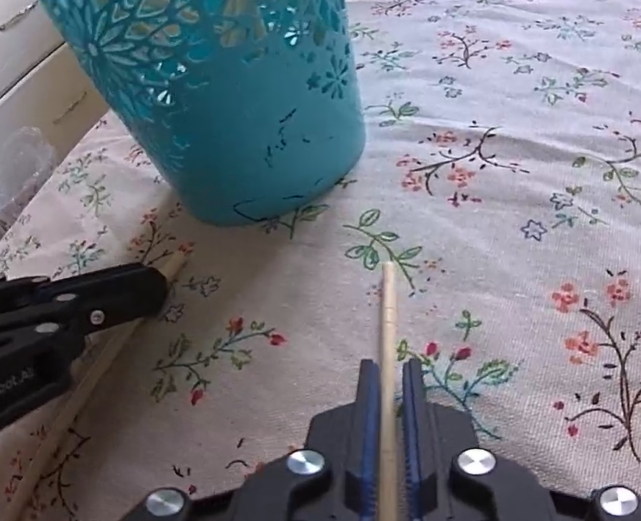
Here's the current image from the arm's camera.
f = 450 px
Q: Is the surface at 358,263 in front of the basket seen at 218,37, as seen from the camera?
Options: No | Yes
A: No
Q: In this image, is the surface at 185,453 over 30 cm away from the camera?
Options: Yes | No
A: No
